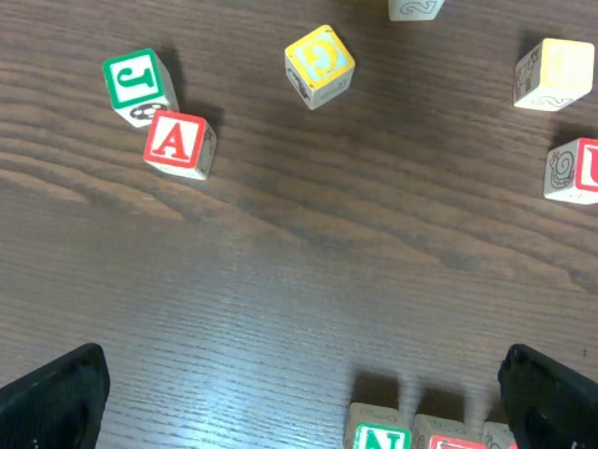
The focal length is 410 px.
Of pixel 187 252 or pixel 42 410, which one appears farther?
pixel 187 252

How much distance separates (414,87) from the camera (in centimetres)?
25.7

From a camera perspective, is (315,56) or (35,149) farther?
(35,149)

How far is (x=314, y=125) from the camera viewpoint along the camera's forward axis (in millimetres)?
255

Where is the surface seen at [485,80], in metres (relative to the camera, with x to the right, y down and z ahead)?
(0.119, -0.092, 0.257)

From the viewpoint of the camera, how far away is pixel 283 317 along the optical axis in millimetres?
245

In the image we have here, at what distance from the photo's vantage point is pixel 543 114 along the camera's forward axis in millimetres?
255

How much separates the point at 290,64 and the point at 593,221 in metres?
0.209

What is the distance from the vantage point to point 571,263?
9.71 inches

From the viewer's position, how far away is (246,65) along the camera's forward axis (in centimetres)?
25.9

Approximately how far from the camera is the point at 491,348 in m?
0.243

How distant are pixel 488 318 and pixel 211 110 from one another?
0.704 ft

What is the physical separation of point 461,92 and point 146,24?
208mm

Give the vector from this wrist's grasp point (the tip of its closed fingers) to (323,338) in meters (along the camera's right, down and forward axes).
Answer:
(0.015, 0.035, 0.148)

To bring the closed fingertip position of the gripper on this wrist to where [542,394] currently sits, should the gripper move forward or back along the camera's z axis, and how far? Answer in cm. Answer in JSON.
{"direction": "back", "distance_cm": 2.0}

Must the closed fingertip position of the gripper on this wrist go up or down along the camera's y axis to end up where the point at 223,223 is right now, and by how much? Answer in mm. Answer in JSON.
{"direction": "up", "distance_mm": 34}

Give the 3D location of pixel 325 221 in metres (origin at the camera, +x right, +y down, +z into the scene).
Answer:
(0.016, -0.002, 0.250)

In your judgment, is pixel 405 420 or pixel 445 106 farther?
pixel 445 106

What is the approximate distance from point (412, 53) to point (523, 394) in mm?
230

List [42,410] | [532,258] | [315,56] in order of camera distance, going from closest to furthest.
[42,410], [315,56], [532,258]

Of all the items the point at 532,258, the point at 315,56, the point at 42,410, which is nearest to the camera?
the point at 42,410

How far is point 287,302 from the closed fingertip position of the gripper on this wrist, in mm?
151

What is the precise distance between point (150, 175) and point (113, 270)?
6.2cm

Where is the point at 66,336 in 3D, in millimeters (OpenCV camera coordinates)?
(-141, 68, 244)

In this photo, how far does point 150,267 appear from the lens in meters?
0.247

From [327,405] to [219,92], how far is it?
20.4 cm

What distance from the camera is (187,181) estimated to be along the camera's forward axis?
252 millimetres
